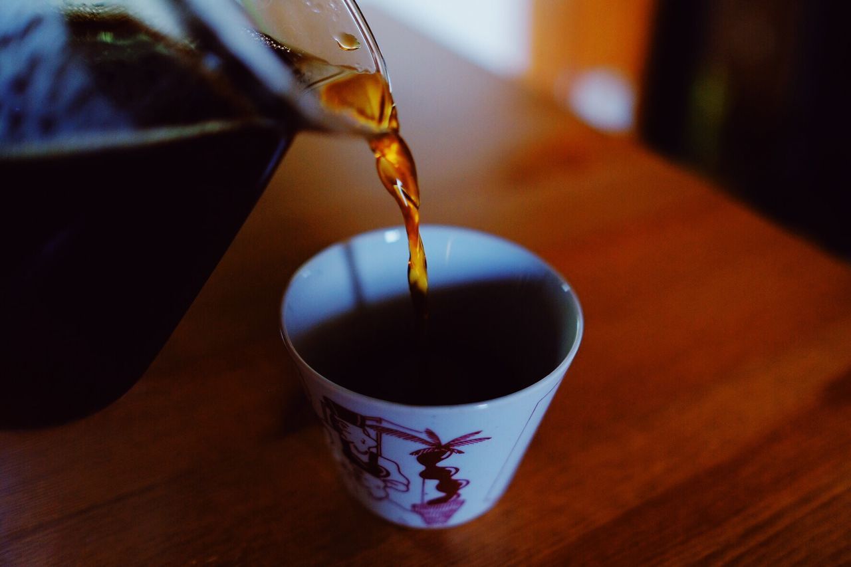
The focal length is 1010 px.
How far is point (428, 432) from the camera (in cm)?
25.5
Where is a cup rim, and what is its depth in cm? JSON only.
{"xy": [439, 408], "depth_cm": 25.0}
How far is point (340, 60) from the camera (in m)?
0.276
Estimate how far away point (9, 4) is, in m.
0.239
